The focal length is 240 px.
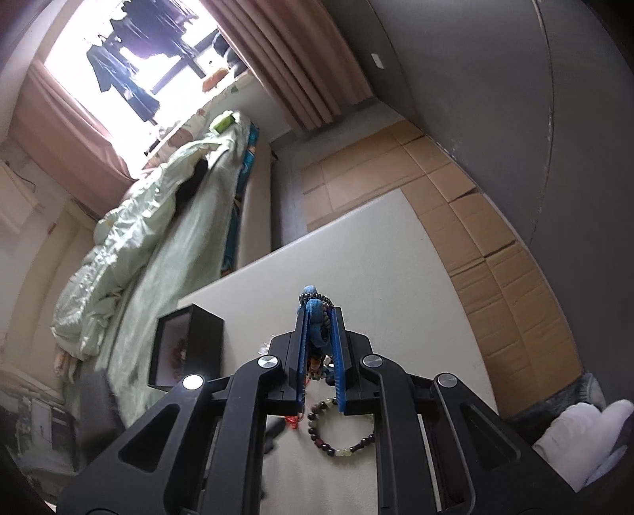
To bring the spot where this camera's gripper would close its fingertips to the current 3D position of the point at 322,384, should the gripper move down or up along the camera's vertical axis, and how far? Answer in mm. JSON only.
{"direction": "down", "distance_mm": 86}

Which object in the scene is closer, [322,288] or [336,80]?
[322,288]

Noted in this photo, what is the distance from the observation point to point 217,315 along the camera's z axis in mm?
340

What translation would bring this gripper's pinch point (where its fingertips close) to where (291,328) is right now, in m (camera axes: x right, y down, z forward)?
(-0.031, 0.046, 0.133)

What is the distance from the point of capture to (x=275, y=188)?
1.388 m

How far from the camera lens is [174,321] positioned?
0.321 m

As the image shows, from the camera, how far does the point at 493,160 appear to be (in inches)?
20.52

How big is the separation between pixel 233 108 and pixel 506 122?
62.58 inches

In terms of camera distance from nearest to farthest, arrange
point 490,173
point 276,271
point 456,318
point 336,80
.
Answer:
1. point 456,318
2. point 276,271
3. point 490,173
4. point 336,80

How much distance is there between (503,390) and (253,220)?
957 millimetres

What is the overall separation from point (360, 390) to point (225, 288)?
33.7 centimetres

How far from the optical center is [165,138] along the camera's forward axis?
4.890 feet

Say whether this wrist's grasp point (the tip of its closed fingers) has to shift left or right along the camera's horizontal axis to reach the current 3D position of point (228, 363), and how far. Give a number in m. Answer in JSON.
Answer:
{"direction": "left", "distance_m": 0.116}

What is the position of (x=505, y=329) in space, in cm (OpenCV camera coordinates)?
(47.1, 18.8, 45.5)

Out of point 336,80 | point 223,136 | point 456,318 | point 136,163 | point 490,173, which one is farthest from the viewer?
point 136,163

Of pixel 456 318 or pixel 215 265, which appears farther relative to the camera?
pixel 215 265

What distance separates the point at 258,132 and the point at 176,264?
3.834 feet

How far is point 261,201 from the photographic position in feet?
3.396

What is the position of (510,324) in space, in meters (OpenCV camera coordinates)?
(0.486, 0.176, 0.453)

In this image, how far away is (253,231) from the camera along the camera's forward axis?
85.6 centimetres

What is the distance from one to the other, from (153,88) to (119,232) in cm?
194.9

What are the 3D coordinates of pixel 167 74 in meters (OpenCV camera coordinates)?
(-1.562, -1.873, 1.634)

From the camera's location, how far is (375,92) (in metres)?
1.370

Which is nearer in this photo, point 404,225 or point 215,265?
point 404,225

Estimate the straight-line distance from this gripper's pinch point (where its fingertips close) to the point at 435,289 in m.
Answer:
0.126

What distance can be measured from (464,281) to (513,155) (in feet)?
1.205

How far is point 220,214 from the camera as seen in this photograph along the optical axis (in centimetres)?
69.6
